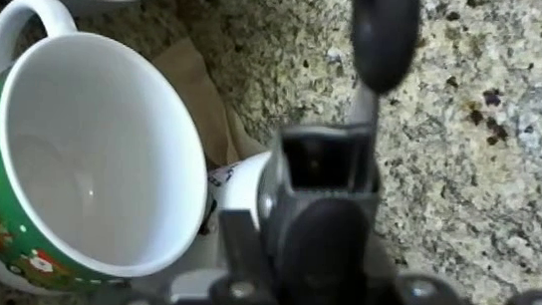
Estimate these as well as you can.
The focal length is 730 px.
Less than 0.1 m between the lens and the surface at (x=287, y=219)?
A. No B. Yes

A

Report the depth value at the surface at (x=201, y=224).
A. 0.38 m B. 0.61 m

A

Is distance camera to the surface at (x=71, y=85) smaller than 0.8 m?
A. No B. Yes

B

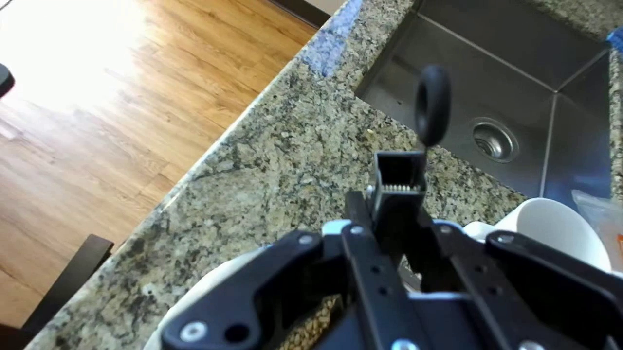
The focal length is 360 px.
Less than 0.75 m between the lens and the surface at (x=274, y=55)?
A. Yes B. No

B

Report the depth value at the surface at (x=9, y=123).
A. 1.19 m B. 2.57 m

A

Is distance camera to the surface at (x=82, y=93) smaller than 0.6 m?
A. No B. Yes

A

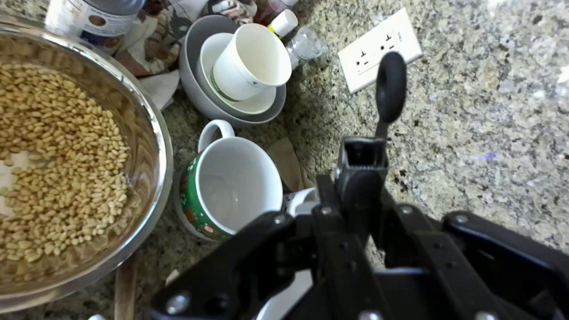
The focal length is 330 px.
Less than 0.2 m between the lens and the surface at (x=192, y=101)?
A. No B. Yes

A

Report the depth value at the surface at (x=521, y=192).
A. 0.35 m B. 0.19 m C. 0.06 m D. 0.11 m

A

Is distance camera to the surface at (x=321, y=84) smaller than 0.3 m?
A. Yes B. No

B

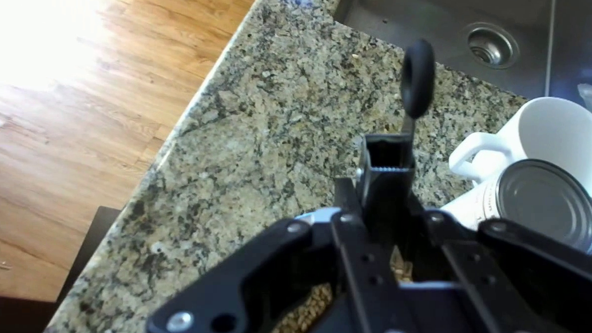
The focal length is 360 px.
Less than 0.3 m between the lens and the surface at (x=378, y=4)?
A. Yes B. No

B

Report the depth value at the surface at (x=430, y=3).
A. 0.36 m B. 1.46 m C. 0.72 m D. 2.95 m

C

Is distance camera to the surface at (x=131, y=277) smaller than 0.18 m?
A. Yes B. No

B

